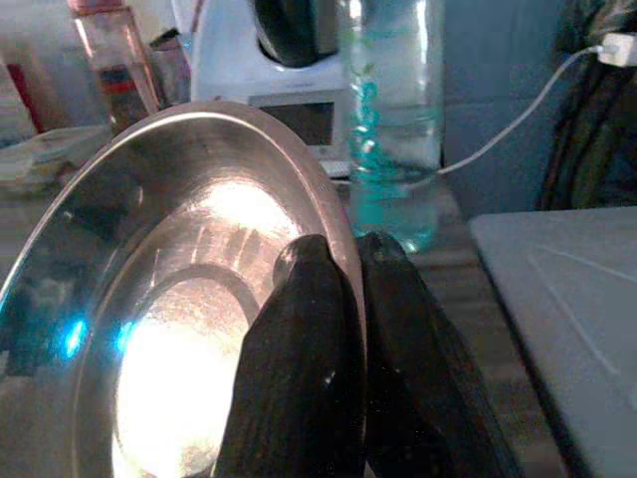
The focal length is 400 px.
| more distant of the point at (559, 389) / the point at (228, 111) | the point at (559, 389) |
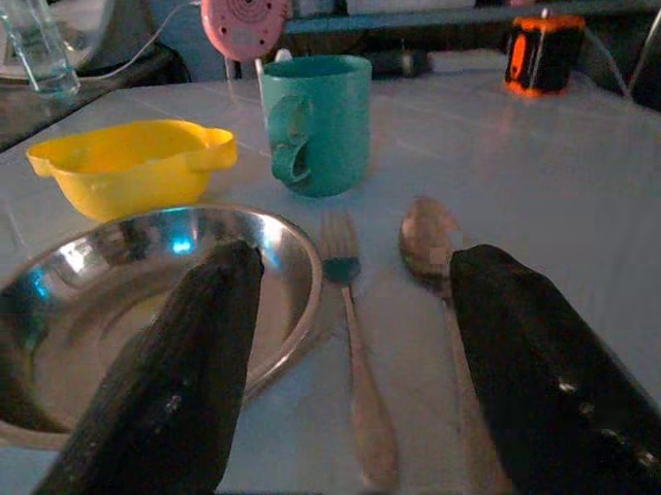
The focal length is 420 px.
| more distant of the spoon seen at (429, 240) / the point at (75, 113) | the point at (75, 113) |
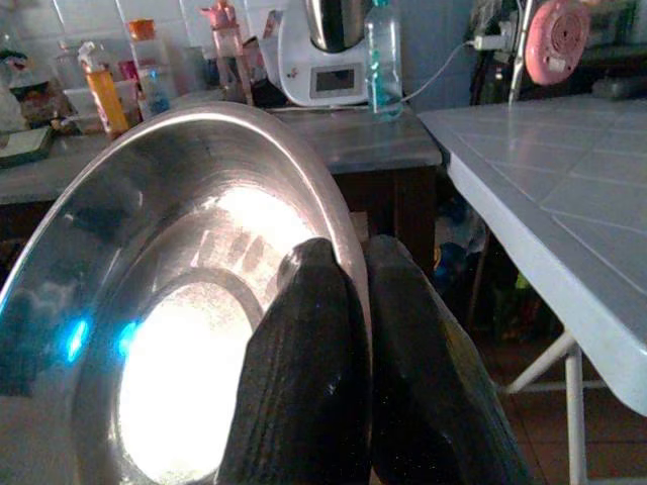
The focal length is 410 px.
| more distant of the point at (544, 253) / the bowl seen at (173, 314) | the point at (544, 253) |
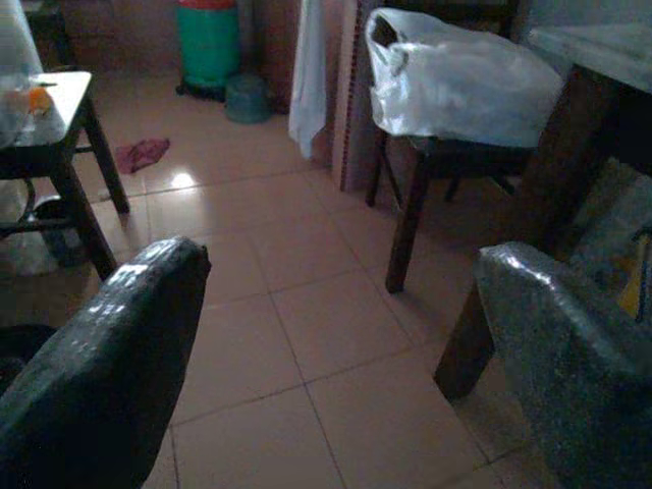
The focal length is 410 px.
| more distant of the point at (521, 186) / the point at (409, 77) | the point at (409, 77) |
